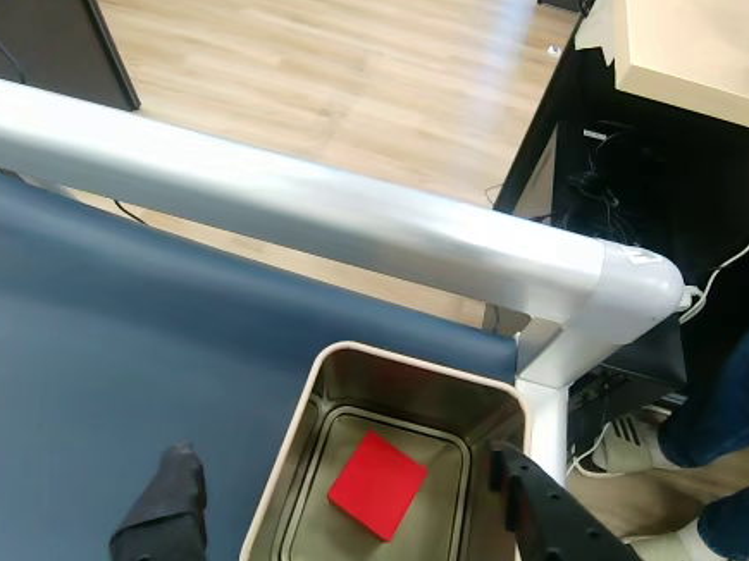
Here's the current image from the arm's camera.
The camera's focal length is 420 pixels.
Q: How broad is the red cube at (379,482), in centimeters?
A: Around 3.2 centimeters across.
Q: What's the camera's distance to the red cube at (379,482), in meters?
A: Maybe 0.186 meters.
